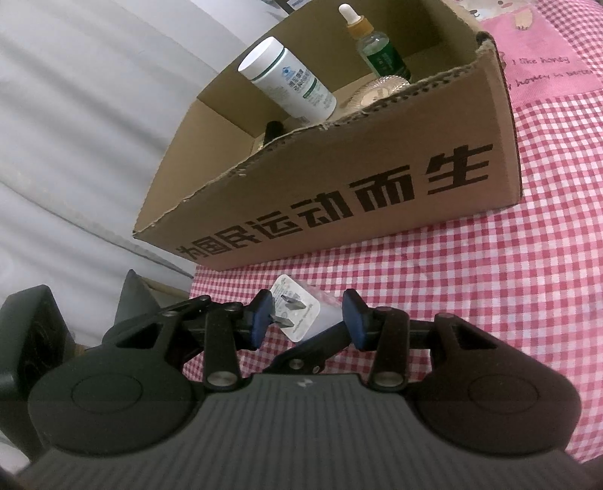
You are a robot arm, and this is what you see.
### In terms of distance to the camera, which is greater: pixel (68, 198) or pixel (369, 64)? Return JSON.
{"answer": "pixel (68, 198)"}

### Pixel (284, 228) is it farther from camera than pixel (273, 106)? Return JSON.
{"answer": false}

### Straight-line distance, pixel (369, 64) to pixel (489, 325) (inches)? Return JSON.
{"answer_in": 9.9}

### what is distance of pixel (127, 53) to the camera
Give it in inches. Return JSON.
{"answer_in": 38.1}

